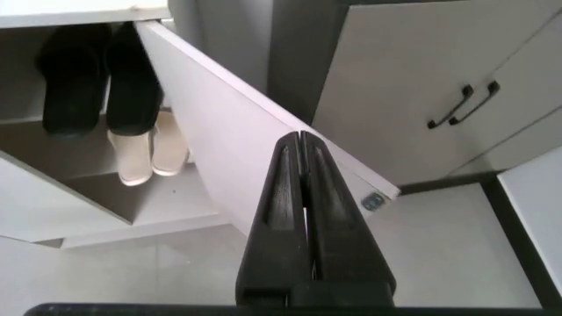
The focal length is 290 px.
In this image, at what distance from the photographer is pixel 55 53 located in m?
0.486

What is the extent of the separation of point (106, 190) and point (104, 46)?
0.503m

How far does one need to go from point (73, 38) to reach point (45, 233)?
0.562 meters

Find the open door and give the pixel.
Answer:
[236,140]

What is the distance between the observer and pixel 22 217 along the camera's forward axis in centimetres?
63.9

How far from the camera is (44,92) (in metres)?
0.508

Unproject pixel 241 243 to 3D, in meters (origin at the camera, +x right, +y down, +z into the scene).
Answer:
(-0.122, 0.289, 0.950)

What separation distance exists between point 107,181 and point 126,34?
53.9 centimetres

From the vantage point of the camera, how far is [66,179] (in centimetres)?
64.9

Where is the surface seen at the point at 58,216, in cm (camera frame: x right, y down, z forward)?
(-52.1, 14.2, 67.5)

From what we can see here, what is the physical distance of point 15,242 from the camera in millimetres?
908

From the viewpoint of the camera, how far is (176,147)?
687 mm

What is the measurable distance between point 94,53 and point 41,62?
0.083 meters

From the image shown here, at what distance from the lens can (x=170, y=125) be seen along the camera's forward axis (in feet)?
2.310

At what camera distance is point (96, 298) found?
2.755 ft
